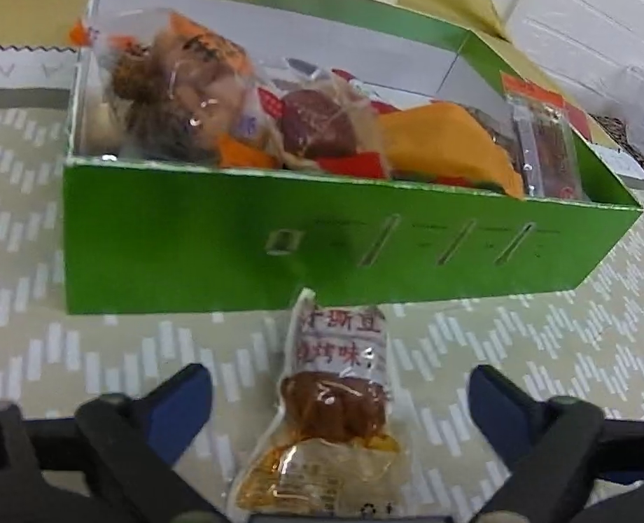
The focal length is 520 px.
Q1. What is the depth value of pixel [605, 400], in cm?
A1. 23.6

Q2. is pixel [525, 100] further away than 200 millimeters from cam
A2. Yes

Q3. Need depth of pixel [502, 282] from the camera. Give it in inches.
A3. 9.9

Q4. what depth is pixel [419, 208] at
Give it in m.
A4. 0.183

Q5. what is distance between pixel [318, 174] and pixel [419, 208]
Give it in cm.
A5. 4.4

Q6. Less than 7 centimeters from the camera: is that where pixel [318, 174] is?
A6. No

